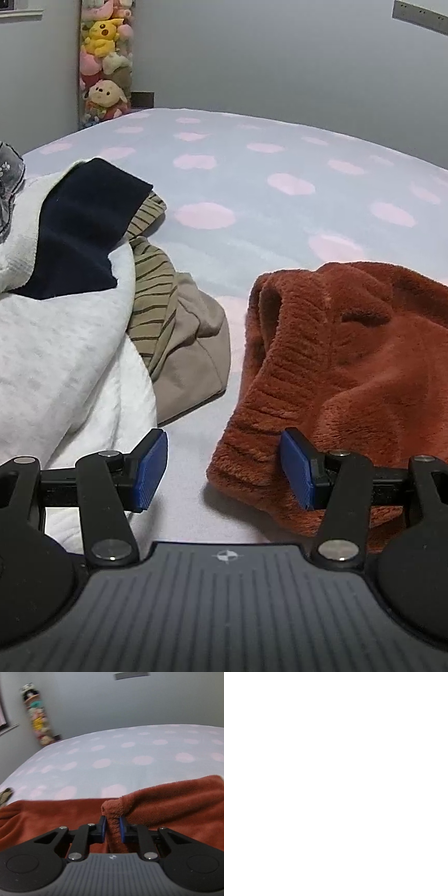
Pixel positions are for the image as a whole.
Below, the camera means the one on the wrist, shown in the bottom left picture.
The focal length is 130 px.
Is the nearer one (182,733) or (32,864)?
(32,864)

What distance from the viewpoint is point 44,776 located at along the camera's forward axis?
440 mm

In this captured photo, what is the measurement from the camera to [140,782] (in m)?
0.301

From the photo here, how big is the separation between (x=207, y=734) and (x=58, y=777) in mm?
731

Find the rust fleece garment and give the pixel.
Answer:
(176, 809)

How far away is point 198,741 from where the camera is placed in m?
0.435

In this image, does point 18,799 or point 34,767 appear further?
point 34,767

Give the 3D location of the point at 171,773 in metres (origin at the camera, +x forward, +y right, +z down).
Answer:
(0.305, 0.156, -0.030)

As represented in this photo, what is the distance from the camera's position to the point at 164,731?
0.595 m

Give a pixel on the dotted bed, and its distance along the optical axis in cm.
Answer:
(115,754), 45.2 cm

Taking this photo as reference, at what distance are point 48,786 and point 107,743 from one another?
0.328m

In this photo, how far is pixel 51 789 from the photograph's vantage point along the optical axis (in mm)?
359

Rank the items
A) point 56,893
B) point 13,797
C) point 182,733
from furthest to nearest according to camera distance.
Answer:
point 182,733 > point 13,797 > point 56,893

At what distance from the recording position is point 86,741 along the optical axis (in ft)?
2.213

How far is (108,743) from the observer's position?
56.4cm

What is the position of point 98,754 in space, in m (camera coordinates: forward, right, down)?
(0.481, -0.052, -0.113)

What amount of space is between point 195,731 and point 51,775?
2.450 feet

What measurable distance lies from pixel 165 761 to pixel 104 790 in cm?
20.4

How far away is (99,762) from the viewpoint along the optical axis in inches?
16.74
